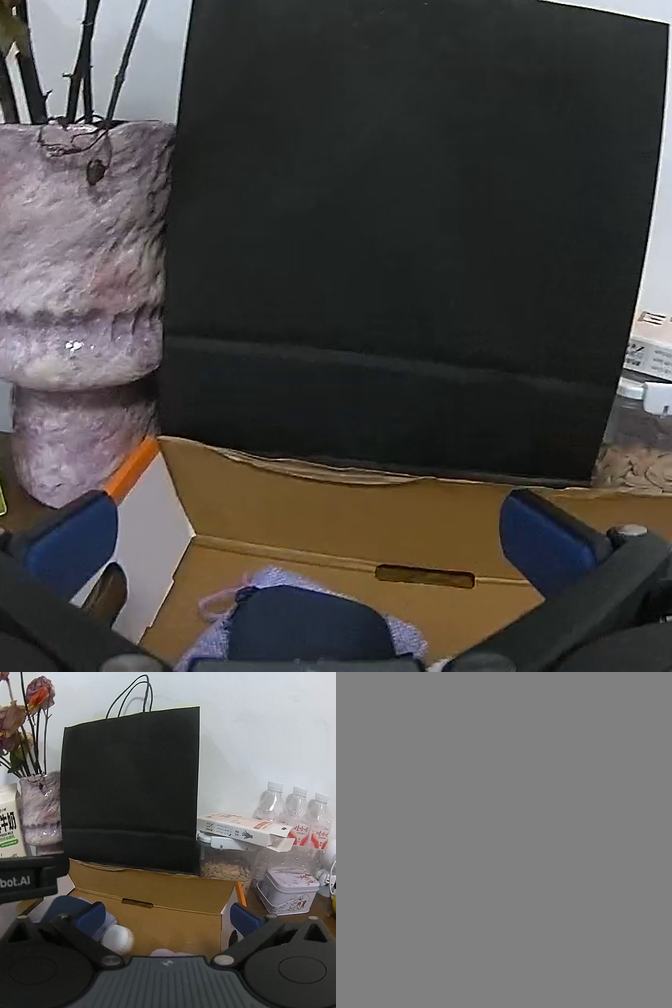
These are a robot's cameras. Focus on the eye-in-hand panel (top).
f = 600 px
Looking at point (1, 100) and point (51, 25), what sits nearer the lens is point (1, 100).
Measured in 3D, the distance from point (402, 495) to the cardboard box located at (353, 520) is 3.2 cm.
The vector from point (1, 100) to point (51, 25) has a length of 14.2 cm.
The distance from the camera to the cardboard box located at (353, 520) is 32.2 cm.
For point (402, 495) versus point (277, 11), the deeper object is point (402, 495).
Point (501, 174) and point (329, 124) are 8.9 cm apart.
